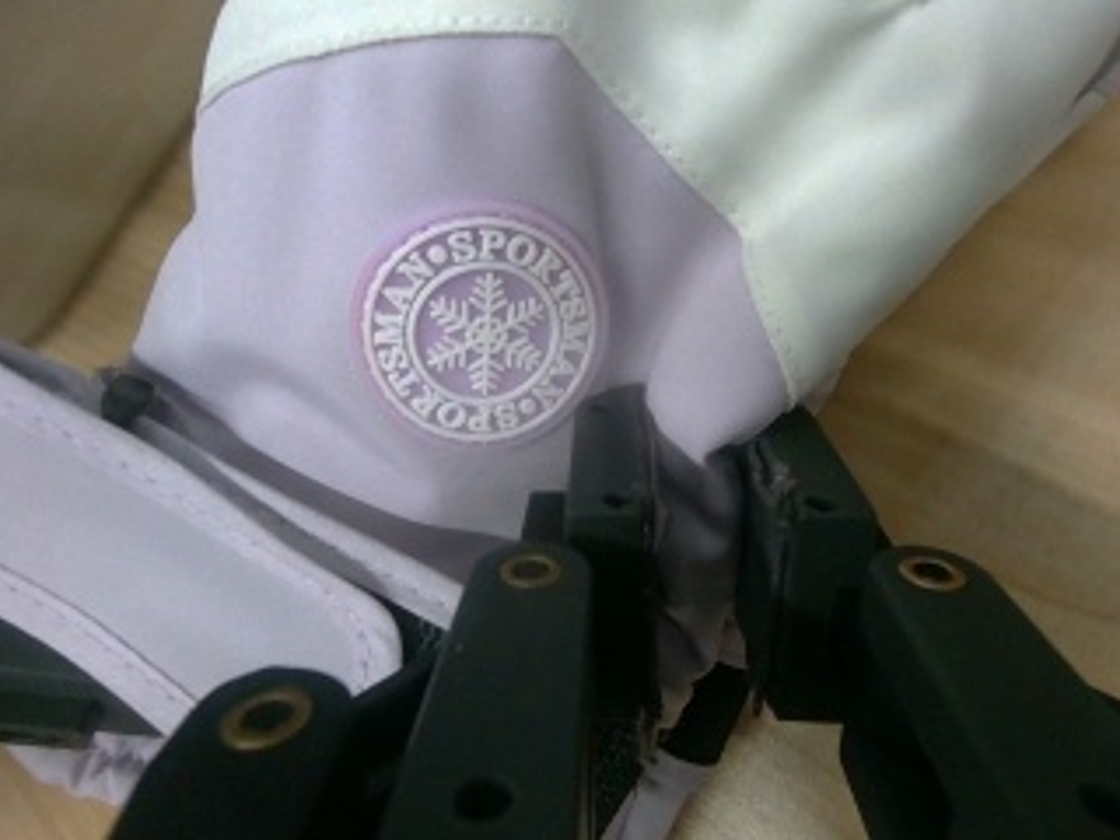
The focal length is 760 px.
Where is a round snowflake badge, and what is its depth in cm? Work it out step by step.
Pixel: (477, 327)
Opposite edges: (362, 329), (596, 329)
Span in pixels = 596 − 362 = 234 px
Actual span ≈ 2.6 cm
Depth = focal length × actual span ÷ span in pixels = 760 × 2.6 ÷ 234 = 8.4 cm
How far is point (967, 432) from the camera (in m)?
0.130
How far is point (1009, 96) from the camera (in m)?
0.076
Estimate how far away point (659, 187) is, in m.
0.081
